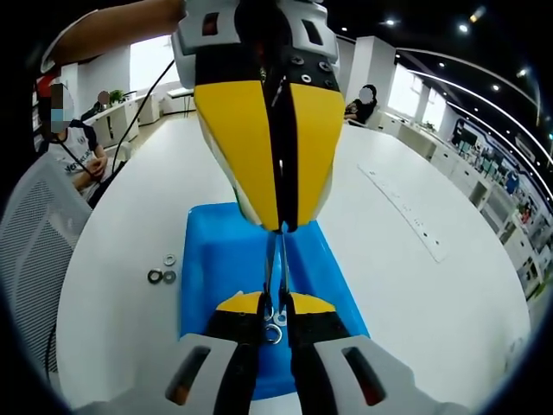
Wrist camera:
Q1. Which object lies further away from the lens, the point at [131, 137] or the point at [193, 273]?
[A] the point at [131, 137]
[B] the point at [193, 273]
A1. A

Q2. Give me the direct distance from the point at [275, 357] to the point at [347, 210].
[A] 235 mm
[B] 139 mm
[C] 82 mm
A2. A

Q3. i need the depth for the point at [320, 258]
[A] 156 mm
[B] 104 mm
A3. A

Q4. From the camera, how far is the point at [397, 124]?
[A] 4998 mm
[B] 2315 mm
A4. B

